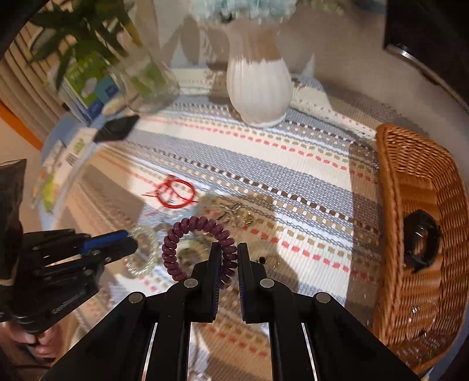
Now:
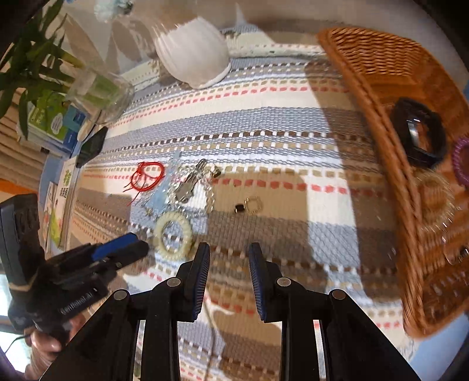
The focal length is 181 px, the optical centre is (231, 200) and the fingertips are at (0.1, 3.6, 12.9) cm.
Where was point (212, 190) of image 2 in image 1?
[240, 235]
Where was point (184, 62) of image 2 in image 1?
[250, 97]
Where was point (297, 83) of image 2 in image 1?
[340, 160]
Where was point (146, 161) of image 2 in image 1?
[177, 176]
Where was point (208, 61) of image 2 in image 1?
[272, 106]
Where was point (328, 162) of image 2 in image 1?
[342, 242]
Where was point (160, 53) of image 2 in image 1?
[231, 78]
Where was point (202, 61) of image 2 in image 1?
[266, 104]
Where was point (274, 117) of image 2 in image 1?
[312, 187]
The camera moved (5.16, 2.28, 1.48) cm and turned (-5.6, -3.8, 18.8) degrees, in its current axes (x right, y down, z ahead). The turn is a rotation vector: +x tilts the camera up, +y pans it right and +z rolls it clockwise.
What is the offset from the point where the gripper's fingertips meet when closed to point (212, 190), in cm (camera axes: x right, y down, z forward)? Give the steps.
In image 1: (240, 235)
Lens distortion: small
Without the rotation = (240, 235) rotated by (5.6, 3.8, -18.8) degrees = (260, 211)
Parallax in x = 260 - 212 = 48 px
Pixels from centre = 260 - 231 = 29 px
Depth = (focal length * move right - pixels from centre * move ahead) / parallax = (181 * 5.16 - 29 * 1.48) / 48 = (933.96 - 42.92) / 48 = 891.04 / 48 = 18.6 cm
Right of the camera = (x - centre x) * depth / focal length = (212 - 231) * 18.6 / 181 = -2.0 cm
Down from the camera = (y - centre y) * depth / focal length = (190 - 200) * 18.6 / 181 = -1.0 cm
Offset = (right, down, depth) - fingertips = (-2.0, -1.0, 18.6) - (0.1, 3.6, 12.9) = (-2.1, -4.6, 5.7) cm
Between the fingers? no
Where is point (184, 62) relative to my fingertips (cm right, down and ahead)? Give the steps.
In image 1: (250, 97)
Lens distortion: too large to triangulate
Depth ≈ 17.4 cm
Right of the camera ≈ -5.9 cm
Down from the camera ≈ -17.3 cm
Offset = (right, down, depth) - fingertips = (-5.9, -17.3, 17.4) - (0.1, 3.6, 12.9) = (-6.0, -20.9, 4.5) cm
Between the fingers? no
